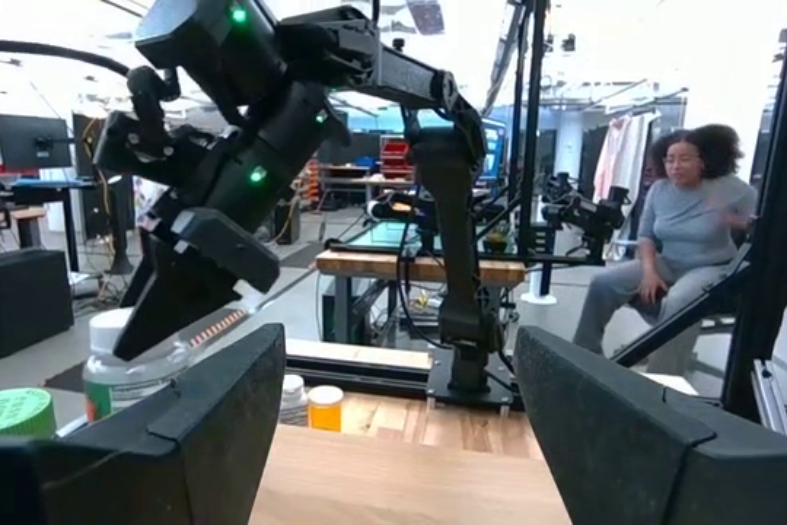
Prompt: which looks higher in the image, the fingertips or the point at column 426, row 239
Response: the point at column 426, row 239

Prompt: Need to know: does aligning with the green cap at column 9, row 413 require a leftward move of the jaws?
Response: yep

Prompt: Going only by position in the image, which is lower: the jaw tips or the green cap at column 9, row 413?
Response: the green cap at column 9, row 413

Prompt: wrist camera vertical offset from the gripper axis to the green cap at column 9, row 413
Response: 8.7 cm down

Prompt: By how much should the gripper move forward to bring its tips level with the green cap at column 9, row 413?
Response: about 8.8 cm

